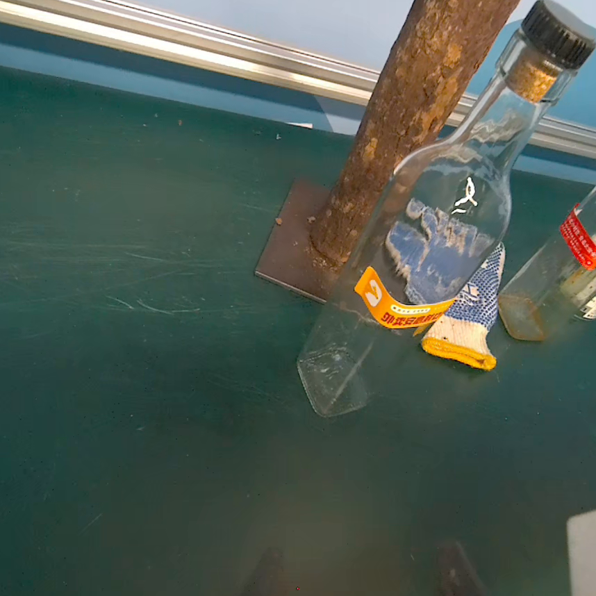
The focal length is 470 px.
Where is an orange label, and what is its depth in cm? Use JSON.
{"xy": [396, 314], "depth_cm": 25.7}
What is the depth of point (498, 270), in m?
0.517
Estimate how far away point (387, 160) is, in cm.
34.3
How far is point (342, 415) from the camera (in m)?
0.347
